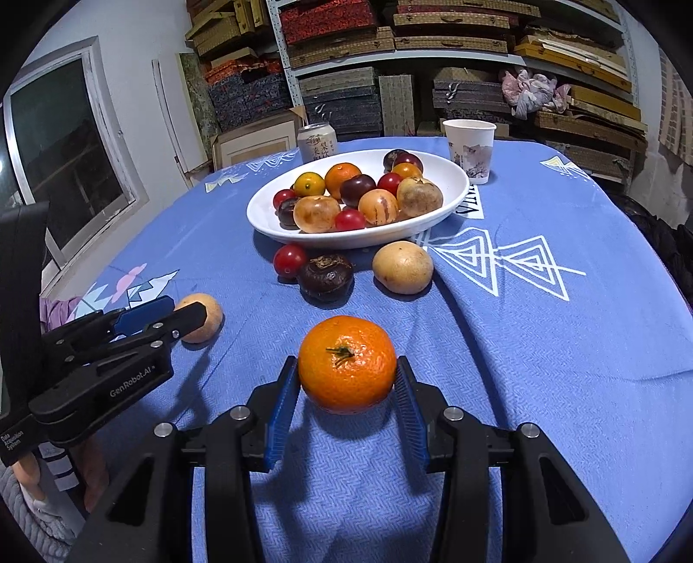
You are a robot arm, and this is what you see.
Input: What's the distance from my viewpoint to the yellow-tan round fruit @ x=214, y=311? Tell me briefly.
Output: Maybe 19.3 cm.
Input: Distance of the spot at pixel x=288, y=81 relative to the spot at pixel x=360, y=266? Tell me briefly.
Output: 140.1 cm
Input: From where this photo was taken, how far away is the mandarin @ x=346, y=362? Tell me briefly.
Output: Depth: 10.1 cm.
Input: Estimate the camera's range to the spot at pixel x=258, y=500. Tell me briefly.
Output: 10.3 cm, roughly.
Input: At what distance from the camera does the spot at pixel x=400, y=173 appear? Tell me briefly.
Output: 27.2 cm from the camera.
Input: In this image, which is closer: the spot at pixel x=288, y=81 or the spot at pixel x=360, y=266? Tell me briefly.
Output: The spot at pixel x=360, y=266 is in front.
